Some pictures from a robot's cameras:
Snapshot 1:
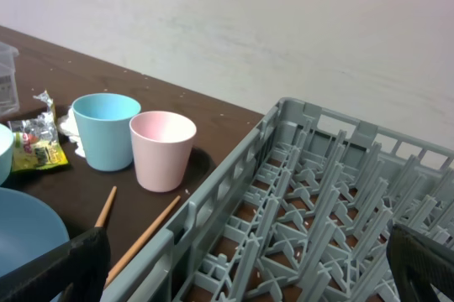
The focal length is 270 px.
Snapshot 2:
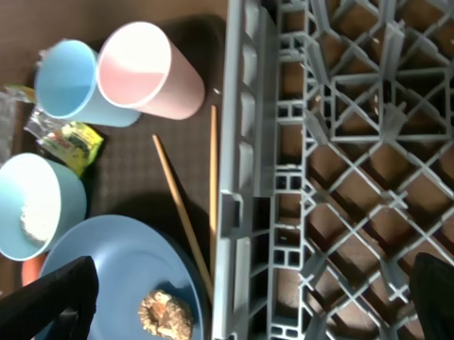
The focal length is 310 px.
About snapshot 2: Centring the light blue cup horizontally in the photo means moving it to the right.
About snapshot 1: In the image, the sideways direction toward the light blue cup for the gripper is left.
